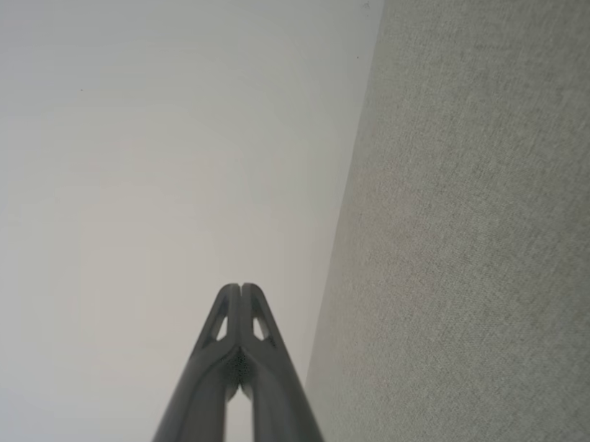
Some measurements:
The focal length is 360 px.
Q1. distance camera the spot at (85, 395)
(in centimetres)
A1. The depth is 72.2 centimetres.

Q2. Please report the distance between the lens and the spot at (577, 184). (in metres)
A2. The camera is 0.147 metres from the spot at (577, 184).

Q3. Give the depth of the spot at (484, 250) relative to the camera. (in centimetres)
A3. It's 19.1 centimetres away.

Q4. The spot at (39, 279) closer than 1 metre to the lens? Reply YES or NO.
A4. YES

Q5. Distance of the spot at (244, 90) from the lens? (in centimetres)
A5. Somewhere near 53.3 centimetres.

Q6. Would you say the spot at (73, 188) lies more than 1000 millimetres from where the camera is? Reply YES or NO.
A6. NO

